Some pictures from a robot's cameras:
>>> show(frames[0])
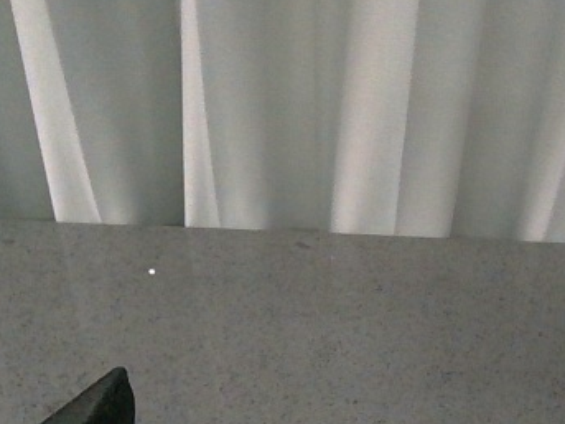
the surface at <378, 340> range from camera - 517 millimeters
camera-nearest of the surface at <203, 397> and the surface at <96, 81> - The surface at <203, 397>
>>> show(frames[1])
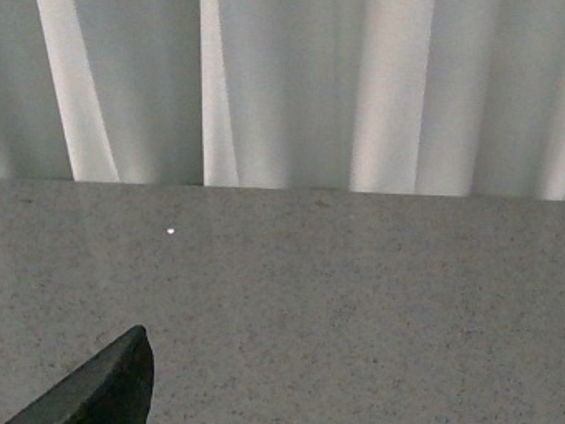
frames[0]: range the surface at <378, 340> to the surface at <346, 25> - 271 millimeters
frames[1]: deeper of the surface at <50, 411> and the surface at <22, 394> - The surface at <22, 394>
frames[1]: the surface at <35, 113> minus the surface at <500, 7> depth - 140 millimeters
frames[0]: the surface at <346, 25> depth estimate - 577 millimeters
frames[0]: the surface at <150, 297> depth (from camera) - 574 millimeters
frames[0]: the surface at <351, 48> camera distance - 579 millimeters
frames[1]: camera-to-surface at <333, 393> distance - 441 millimeters
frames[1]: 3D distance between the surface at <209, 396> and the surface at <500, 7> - 396 millimeters
